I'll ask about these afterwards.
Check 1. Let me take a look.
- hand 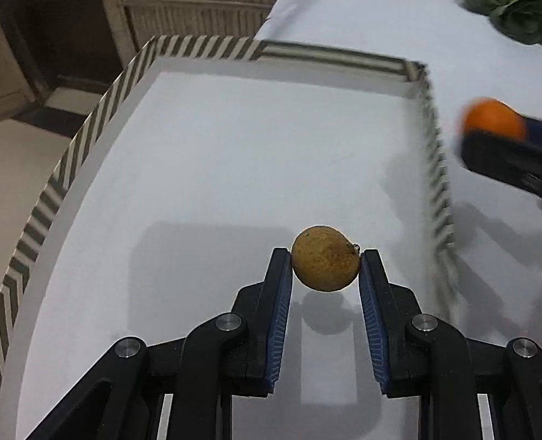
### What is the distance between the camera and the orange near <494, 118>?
It's about 115 mm away.

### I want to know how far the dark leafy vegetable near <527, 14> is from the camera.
It's 291 mm away.

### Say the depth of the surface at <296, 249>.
121 mm.

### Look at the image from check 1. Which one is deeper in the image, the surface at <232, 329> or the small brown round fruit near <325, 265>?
The farther one is the small brown round fruit near <325, 265>.

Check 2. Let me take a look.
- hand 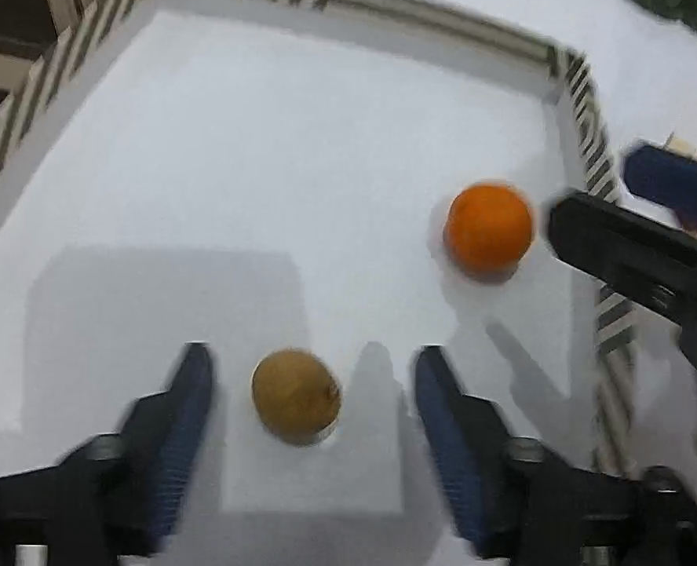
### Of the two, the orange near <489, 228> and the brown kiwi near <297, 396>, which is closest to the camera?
the brown kiwi

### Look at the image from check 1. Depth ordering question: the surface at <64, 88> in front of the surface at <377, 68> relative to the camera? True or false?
false

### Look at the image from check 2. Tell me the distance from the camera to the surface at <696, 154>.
Roughly 242 mm.

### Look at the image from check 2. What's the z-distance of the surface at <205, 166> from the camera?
It's 177 mm away.

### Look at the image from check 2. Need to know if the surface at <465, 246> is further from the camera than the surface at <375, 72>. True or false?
false

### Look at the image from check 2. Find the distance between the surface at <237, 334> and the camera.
It's 151 mm away.

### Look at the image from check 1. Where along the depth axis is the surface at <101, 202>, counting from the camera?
It's 202 mm away.

